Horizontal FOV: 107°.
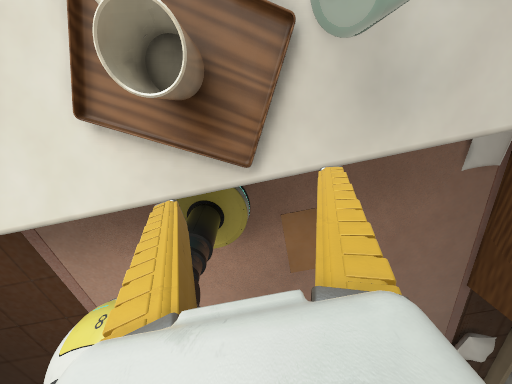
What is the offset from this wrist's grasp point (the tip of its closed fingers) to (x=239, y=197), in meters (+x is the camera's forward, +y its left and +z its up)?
(0.809, 0.080, -0.024)

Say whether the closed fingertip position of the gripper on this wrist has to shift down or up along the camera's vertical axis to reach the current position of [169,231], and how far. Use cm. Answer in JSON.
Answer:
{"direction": "down", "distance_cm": 1.9}

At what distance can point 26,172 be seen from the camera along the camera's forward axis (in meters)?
0.333

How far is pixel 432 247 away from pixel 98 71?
6.874ft

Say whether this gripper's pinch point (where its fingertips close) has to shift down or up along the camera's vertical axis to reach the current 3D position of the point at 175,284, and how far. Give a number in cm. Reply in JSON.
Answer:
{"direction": "down", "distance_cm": 3.3}

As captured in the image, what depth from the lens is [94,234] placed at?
4.326ft

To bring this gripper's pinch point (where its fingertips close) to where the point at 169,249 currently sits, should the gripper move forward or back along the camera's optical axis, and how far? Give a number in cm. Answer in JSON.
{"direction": "back", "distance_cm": 7.1}

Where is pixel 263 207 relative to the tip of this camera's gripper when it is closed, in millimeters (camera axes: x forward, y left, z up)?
(1114, -56, -101)

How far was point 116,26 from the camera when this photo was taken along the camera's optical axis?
201mm

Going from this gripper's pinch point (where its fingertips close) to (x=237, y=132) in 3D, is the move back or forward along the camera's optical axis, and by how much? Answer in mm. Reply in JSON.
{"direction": "forward", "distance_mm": 148}

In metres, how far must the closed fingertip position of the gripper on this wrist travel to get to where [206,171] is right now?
0.199

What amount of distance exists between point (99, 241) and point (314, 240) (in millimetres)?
1548

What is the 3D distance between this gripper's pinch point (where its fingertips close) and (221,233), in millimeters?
932

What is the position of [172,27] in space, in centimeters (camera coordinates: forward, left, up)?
(23.4, 10.3, 20.4)

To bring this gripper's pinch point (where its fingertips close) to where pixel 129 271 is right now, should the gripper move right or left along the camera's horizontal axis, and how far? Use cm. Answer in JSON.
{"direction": "left", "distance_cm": 5.2}

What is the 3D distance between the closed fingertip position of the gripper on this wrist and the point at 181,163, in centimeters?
21.8

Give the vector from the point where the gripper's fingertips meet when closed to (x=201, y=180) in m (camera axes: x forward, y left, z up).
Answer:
(0.182, 0.096, 0.026)

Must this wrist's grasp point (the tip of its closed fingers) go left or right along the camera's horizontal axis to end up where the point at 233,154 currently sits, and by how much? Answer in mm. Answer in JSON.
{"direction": "left", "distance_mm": 34}

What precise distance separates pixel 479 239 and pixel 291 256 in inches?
57.26

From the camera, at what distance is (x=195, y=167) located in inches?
13.38
